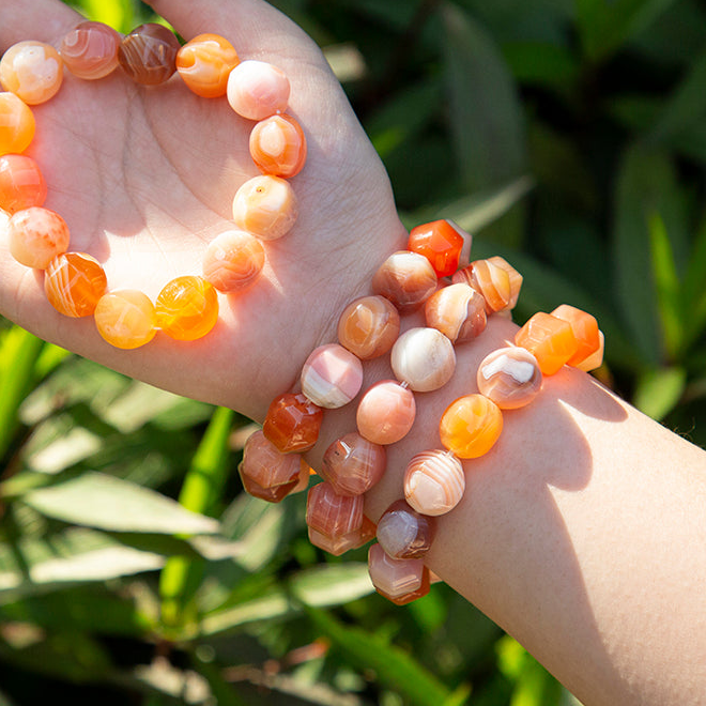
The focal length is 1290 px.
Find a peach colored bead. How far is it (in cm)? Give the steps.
Position in the image: (265, 206)
Edge pixels: (236, 192), (294, 223)
Apparent span = sqrt((294 - 236)^2 + (223 - 192)^2) = 66 px
Real span: about 1.4 cm
Depth = focal length * real span / apparent span = 1290 * 1.4 / 66 = 27.4 cm
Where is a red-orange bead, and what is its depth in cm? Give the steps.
Position in the image: (187, 307)
Edge pixels: (173, 337), (201, 278)
Apparent span = sqrt((201 - 173)^2 + (337 - 278)^2) = 65 px
Real span: about 1.4 cm
Depth = focal length * real span / apparent span = 1290 * 1.4 / 65 = 27.8 cm
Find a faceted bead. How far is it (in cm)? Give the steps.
Position in the image: (423, 358)
Edge pixels: (394, 343), (453, 373)
Apparent span = sqrt((453 - 394)^2 + (373 - 343)^2) = 66 px
Real span: about 1.4 cm
Depth = focal length * real span / apparent span = 1290 * 1.4 / 66 = 27.4 cm
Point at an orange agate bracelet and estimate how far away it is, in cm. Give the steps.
Position in the image: (50, 230)
Edge pixels: (5, 54), (256, 278)
Apparent span = sqrt((256 - 5)^2 + (278 - 54)^2) = 336 px
Real span: about 7.3 cm
Depth = focal length * real span / apparent span = 1290 * 7.3 / 336 = 28.0 cm
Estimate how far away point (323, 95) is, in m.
0.293
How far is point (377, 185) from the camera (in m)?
0.289
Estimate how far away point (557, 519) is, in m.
0.260
